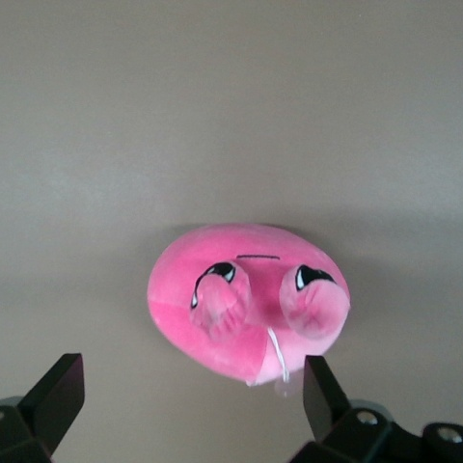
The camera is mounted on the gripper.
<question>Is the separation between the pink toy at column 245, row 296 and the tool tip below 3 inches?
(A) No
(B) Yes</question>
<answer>(A)</answer>
